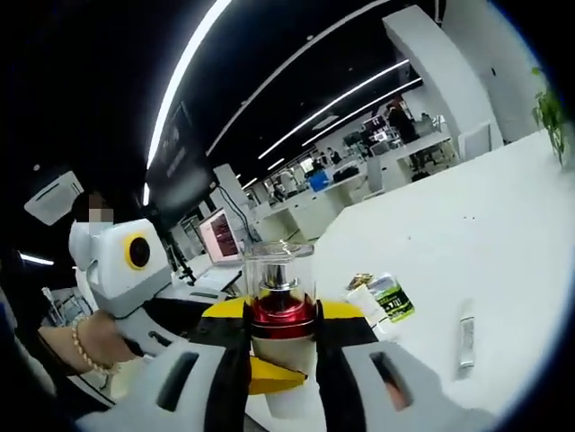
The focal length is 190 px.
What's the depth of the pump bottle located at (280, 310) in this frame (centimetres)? Estimated at 9 cm.
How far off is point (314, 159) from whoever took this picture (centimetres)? Maybe 533 cm.
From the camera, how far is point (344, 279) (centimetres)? Approximately 53 cm.
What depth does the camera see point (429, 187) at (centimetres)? Estimated at 70 cm.
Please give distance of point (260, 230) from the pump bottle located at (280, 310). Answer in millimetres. My estimate is 3904 mm.
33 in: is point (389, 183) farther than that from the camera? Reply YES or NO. YES
